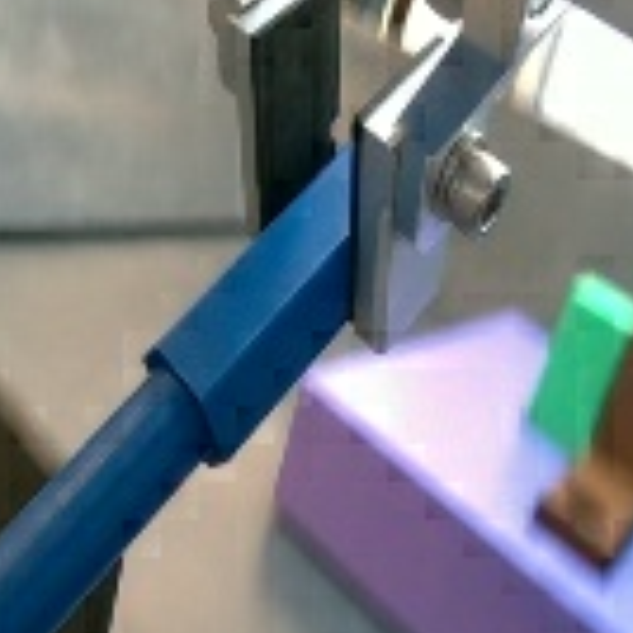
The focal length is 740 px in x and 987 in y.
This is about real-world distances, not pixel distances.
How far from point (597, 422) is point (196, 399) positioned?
0.856 feet

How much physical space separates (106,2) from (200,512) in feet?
1.208

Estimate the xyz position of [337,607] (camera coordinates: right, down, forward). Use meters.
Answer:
(0.009, 0.090, 0.299)

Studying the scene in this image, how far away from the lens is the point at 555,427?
1.165ft

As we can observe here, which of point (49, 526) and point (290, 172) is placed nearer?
point (49, 526)

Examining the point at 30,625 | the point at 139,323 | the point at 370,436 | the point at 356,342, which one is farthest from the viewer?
the point at 356,342

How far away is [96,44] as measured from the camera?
0.551 meters

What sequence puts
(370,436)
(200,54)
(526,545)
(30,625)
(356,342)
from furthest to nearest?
(200,54), (356,342), (370,436), (526,545), (30,625)

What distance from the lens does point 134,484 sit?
114mm

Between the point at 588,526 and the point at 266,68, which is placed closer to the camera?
the point at 266,68

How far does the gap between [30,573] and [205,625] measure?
16.8cm

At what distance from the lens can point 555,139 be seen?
1.873 ft

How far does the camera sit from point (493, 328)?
0.465 m

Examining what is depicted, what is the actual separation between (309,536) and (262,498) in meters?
0.031

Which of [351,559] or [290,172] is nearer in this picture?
[290,172]

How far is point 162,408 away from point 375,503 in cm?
19.3

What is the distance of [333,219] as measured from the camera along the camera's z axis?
134mm

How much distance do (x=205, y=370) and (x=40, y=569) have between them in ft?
0.112

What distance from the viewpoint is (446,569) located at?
0.919 feet

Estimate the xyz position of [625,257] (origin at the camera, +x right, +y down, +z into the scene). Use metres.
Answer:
(0.222, -0.031, 0.539)

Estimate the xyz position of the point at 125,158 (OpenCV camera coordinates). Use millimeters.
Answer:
(-139, -85, 541)

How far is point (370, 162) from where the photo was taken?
0.114 metres

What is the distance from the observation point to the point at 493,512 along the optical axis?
280mm
